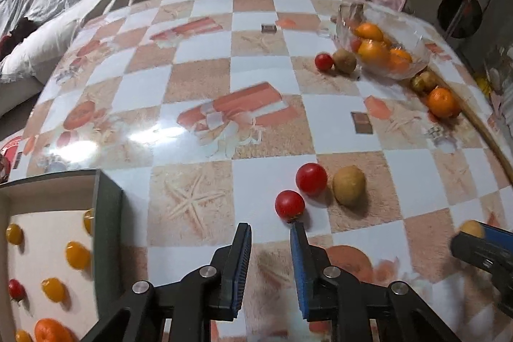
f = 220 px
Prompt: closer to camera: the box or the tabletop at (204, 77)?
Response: the box

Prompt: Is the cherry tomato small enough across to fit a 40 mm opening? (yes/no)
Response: yes

